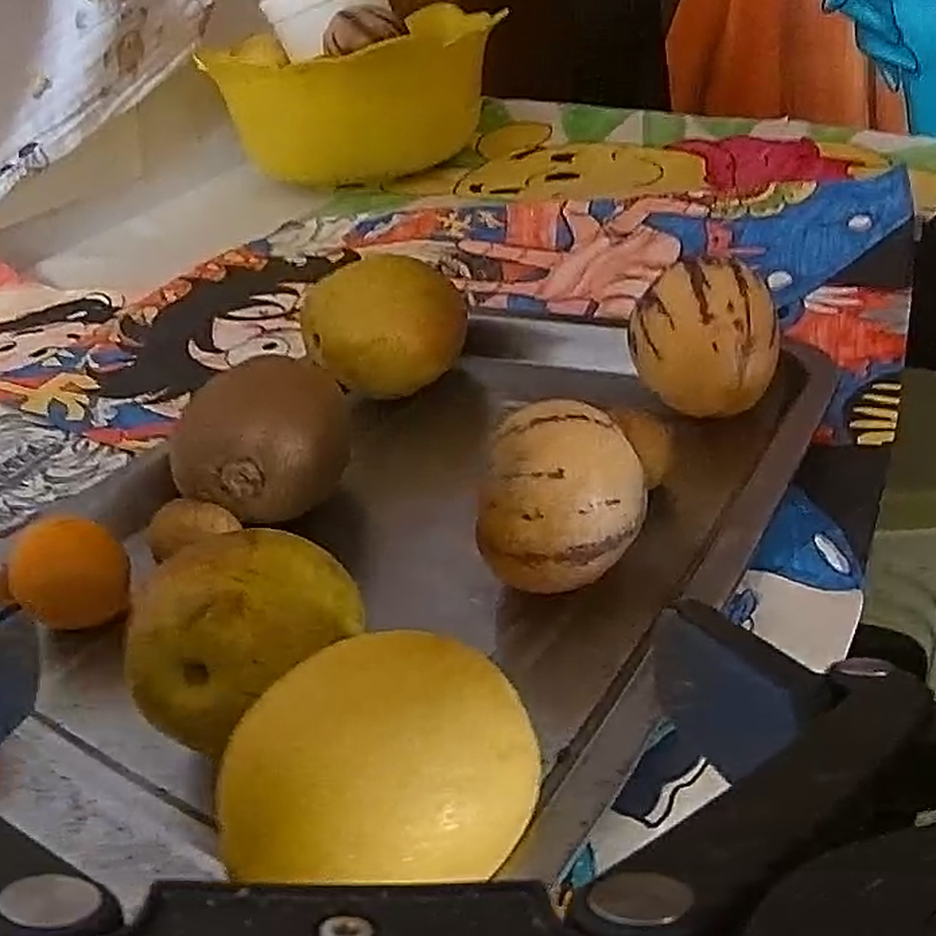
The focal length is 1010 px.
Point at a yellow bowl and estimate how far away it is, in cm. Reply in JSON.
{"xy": [357, 105], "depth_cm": 61.0}
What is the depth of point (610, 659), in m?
0.23
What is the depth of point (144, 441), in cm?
37.7
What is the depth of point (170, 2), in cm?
66.1
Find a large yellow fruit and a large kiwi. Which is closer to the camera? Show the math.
Large yellow fruit: at (379, 776), depth ≈ 15.6 cm
Large kiwi: at (261, 441), depth ≈ 29.1 cm
Depths: 15.6 < 29.1
Closer: large yellow fruit
